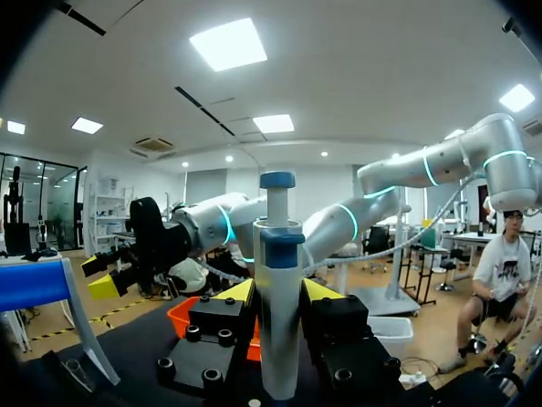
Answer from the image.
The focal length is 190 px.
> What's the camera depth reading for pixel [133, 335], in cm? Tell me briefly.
36 centimetres from the camera.
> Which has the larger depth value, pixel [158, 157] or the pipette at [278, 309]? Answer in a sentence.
The farther one is pixel [158, 157].
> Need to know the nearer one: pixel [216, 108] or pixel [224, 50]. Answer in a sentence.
Pretty sure it's pixel [224, 50].
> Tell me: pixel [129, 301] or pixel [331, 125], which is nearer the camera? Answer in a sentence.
The nearer one is pixel [129, 301].
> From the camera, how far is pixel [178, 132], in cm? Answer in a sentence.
It's 318 centimetres away.
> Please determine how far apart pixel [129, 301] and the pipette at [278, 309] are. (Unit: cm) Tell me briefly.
Close to 268 centimetres.
